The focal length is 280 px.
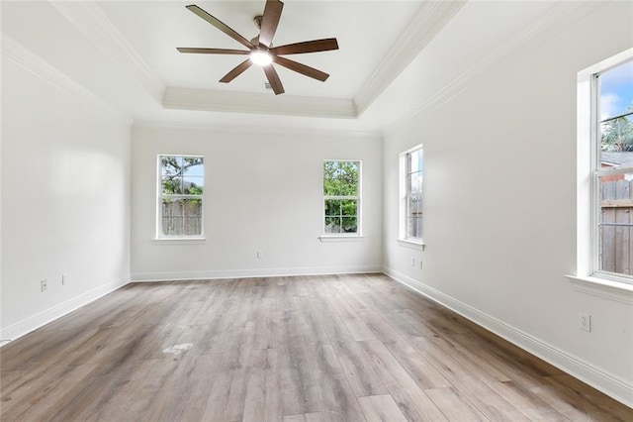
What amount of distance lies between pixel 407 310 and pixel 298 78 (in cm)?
321

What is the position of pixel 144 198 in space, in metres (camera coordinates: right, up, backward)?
(-2.87, 0.21, -4.74)

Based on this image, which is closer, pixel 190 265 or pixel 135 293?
pixel 135 293

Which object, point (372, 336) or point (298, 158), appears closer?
point (372, 336)

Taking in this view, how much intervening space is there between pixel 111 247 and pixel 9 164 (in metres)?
1.87

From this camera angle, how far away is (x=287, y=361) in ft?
7.21

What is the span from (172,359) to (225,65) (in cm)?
312

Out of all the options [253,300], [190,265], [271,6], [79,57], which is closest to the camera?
[271,6]

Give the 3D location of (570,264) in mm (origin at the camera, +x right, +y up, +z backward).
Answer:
(1817, -386, -2031)

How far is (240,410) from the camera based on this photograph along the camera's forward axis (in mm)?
1651

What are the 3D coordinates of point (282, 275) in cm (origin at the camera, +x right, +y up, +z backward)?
(-61, -116, -509)

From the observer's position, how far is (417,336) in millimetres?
2631

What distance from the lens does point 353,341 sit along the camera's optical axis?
2.54 meters

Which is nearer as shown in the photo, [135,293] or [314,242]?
[135,293]

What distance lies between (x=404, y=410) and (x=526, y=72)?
2.71 metres

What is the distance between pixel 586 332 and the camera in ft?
6.31

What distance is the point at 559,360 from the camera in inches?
81.9

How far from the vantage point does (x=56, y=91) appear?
121 inches

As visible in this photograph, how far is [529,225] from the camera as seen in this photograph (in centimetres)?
235

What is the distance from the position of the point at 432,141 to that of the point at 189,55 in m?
3.13

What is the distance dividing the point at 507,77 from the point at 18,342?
4.96m

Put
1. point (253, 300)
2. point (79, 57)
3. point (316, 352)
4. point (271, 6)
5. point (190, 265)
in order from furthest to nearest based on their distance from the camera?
1. point (190, 265)
2. point (253, 300)
3. point (79, 57)
4. point (316, 352)
5. point (271, 6)

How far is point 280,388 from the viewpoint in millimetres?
1851
